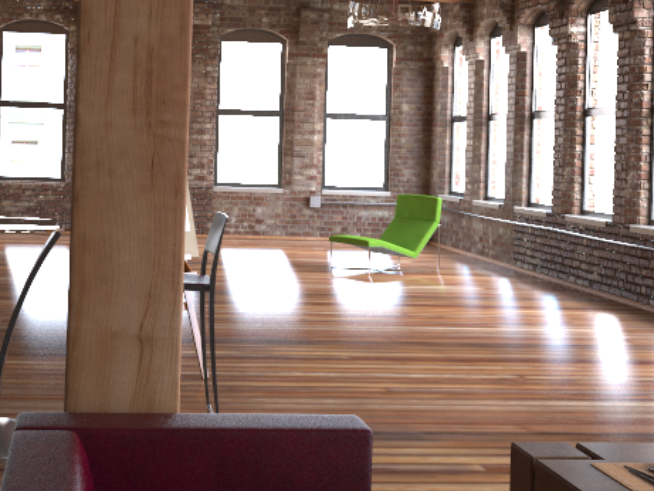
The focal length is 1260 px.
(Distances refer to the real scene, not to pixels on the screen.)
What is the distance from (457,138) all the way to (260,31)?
3.03m

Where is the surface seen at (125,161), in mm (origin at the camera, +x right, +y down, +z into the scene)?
(-512, -213, 3163)

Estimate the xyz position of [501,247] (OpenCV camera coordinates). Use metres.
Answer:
(1.97, 0.01, 14.49)

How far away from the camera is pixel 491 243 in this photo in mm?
14832

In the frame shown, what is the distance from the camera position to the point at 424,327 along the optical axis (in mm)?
9236

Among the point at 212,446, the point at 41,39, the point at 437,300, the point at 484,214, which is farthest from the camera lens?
the point at 41,39

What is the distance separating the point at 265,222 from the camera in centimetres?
1705

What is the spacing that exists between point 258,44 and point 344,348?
9.58 m

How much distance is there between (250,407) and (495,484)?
1.56m

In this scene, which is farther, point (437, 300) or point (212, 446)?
point (437, 300)

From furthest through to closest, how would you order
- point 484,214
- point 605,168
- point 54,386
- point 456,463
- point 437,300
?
point 484,214 > point 605,168 > point 437,300 > point 54,386 > point 456,463

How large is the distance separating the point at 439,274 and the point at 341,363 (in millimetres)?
5723

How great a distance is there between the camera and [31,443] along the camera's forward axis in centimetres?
280

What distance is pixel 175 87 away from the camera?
10.4 ft

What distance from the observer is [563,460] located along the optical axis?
310 centimetres

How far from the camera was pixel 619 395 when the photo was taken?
697 cm

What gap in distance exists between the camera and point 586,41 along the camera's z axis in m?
12.5

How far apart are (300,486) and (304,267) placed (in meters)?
10.2

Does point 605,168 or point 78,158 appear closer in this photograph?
point 78,158

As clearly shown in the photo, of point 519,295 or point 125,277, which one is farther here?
point 519,295

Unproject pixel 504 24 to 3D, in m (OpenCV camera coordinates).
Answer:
(1.98, -2.47, 14.10)

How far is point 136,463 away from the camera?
3.00 metres

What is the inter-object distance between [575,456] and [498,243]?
11539 millimetres
